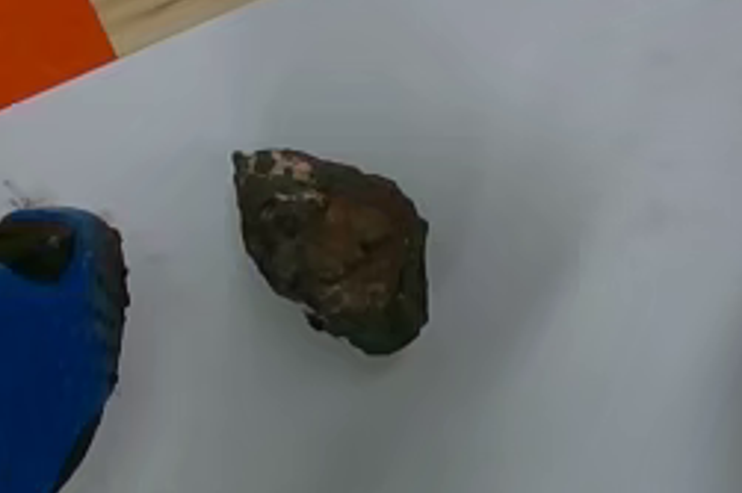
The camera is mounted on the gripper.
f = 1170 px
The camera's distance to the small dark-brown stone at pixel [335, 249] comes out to 12.5 cm.
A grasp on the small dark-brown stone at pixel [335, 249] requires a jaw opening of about 2.0 cm.
